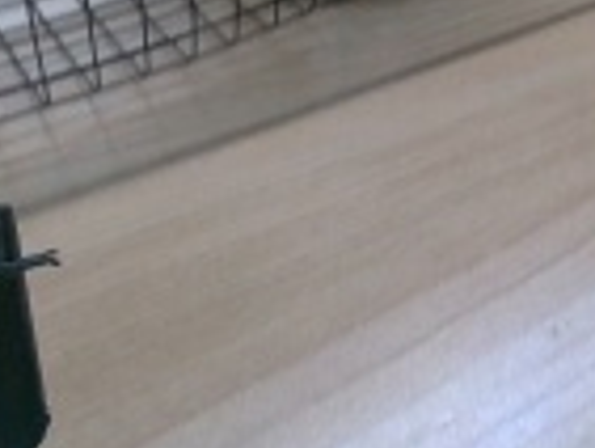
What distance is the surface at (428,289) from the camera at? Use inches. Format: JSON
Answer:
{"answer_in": 8.4}
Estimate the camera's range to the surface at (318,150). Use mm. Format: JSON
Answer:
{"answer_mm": 241}
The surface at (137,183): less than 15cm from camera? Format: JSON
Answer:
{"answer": false}
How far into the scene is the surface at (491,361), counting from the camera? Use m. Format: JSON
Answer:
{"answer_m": 0.199}
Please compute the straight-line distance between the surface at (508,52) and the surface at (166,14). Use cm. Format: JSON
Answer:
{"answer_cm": 10.0}
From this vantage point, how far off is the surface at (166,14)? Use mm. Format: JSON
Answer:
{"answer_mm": 274}
